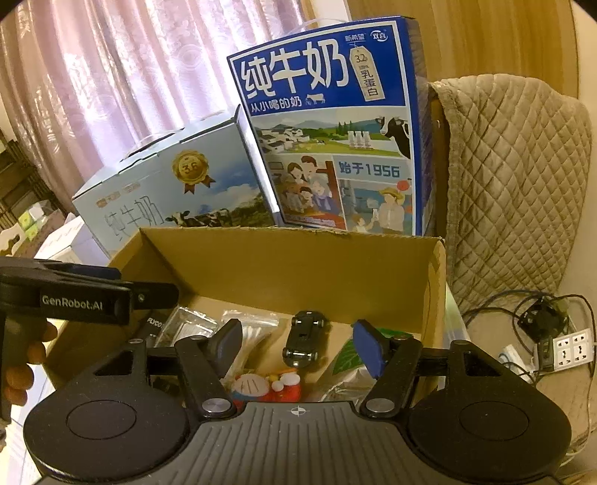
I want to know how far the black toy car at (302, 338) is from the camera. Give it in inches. 10.8 in
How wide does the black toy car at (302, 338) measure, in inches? 1.4 in
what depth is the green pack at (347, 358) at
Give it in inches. 9.2 in
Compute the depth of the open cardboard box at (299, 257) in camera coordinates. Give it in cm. 24.1 cm
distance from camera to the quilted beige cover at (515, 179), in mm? 353 mm
